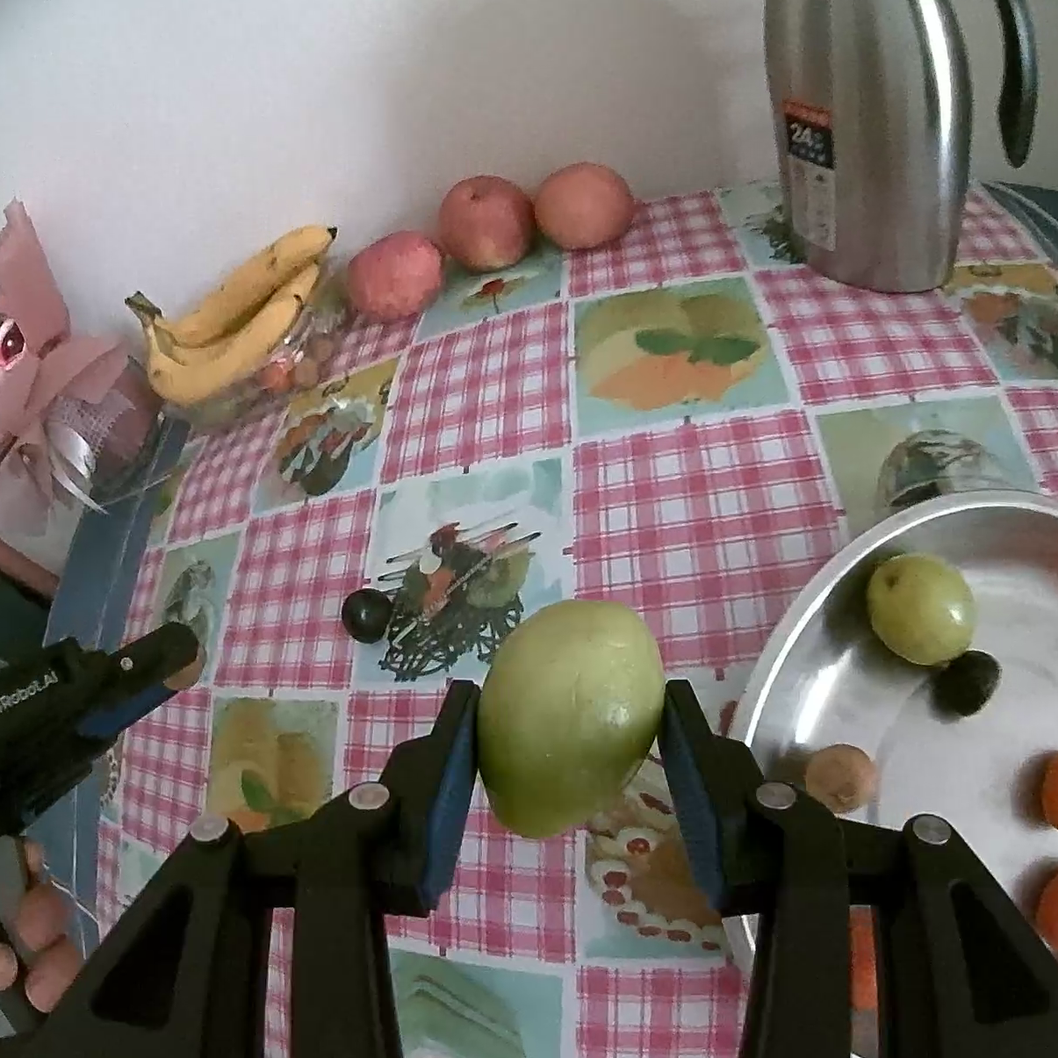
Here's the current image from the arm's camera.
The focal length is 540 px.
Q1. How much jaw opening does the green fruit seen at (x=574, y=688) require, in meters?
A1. 0.037 meters

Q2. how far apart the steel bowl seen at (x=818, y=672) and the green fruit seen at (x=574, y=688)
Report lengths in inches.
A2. 5.3 inches

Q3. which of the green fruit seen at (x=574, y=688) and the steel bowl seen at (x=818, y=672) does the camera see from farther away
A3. The steel bowl

